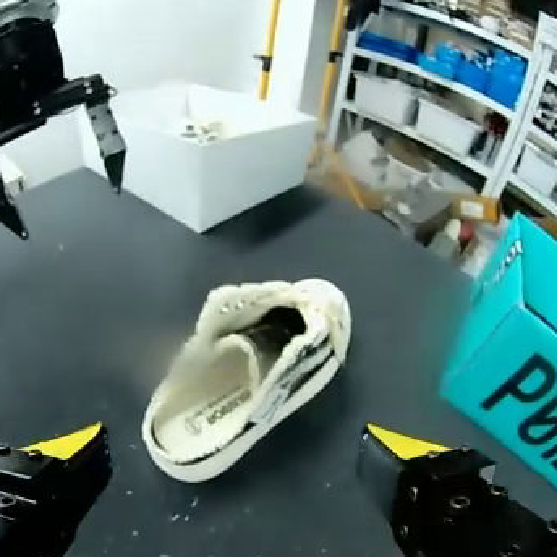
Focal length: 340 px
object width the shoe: 115 mm
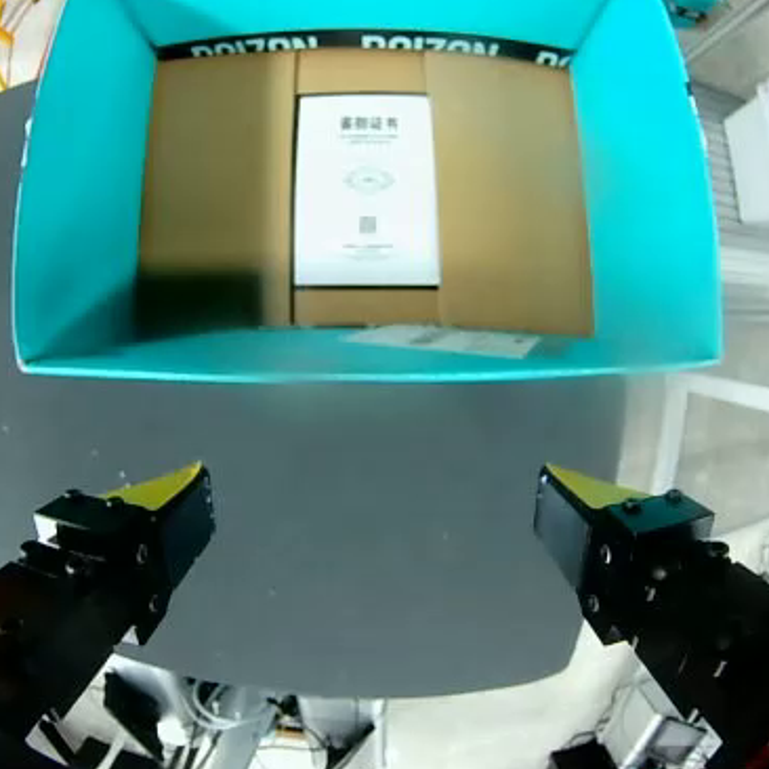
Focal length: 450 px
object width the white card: 113 mm
